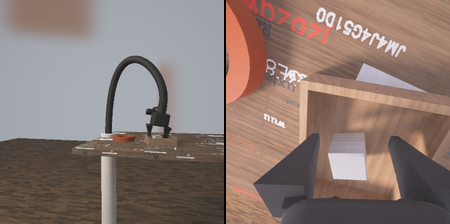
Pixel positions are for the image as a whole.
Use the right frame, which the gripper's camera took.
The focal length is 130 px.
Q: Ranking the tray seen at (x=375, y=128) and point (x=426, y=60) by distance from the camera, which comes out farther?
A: the tray seen at (x=375, y=128)
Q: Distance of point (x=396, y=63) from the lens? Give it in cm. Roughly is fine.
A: roughly 12 centimetres
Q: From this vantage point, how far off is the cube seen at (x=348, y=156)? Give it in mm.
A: roughly 126 millimetres
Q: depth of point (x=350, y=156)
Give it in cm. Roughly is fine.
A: roughly 13 centimetres
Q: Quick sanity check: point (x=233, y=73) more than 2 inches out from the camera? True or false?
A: true
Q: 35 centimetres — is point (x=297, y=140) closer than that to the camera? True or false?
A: true
